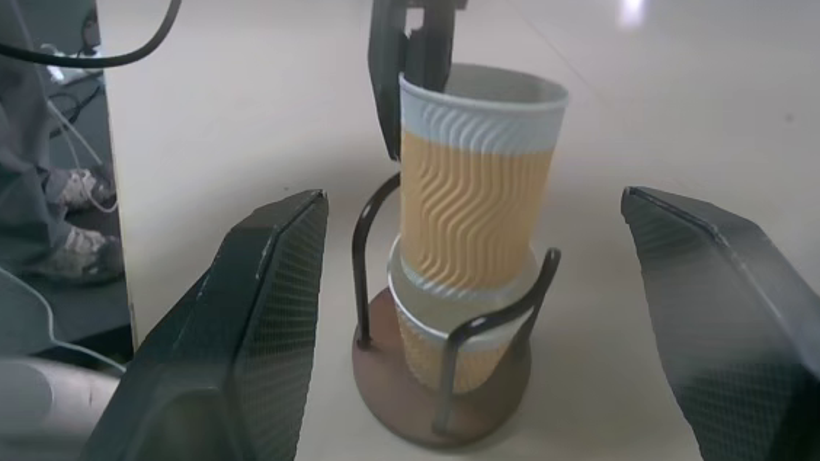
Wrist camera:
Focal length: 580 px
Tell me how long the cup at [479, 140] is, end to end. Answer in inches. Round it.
Best guess, 4 in.

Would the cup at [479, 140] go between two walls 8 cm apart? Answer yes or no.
Yes

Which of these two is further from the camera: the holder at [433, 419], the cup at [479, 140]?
The holder, I'd say.

